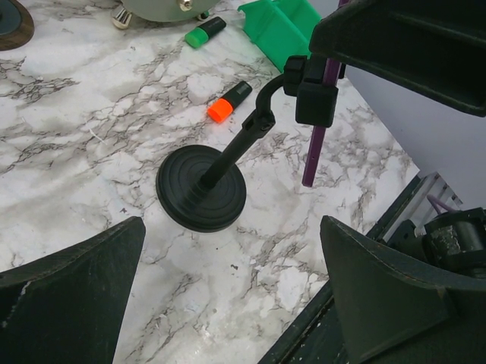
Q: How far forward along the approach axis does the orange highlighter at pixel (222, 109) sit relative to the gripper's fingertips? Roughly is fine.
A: About 27 cm.
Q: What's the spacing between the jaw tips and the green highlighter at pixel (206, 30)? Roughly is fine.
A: About 44 cm.
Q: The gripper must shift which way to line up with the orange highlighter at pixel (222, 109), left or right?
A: Left.
